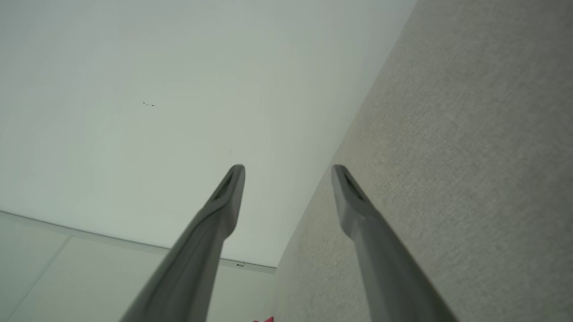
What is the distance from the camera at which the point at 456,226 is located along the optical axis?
0.529 feet

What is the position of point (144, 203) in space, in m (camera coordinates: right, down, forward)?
(-0.575, 0.188, 0.886)

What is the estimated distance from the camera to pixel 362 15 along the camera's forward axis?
1.578 ft

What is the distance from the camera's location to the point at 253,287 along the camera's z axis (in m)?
1.043

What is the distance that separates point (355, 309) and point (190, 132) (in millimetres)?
631

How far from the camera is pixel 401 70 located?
0.294 metres

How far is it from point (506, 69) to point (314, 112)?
0.477 metres

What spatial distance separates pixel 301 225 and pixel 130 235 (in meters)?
0.918

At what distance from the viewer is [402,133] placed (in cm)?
25.0

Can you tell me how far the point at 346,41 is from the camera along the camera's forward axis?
51.2 centimetres

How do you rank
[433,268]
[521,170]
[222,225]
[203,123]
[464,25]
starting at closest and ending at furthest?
[222,225] < [521,170] < [433,268] < [464,25] < [203,123]

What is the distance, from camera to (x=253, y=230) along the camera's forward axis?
3.105ft

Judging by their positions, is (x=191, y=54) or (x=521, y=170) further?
(x=191, y=54)

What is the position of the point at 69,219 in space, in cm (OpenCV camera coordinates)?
(-100.8, 28.8, 97.5)

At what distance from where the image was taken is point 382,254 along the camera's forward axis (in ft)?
0.214

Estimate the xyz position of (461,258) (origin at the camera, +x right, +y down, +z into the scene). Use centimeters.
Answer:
(12.7, 7.3, 15.1)

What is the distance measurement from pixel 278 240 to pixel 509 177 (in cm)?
93.2

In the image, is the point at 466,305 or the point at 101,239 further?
the point at 101,239

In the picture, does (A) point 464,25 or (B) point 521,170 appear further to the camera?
(A) point 464,25

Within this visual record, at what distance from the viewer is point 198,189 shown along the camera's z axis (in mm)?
821

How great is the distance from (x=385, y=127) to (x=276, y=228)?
74.2 centimetres

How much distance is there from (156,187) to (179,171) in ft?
0.450

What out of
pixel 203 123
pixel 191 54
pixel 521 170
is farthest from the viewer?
pixel 203 123
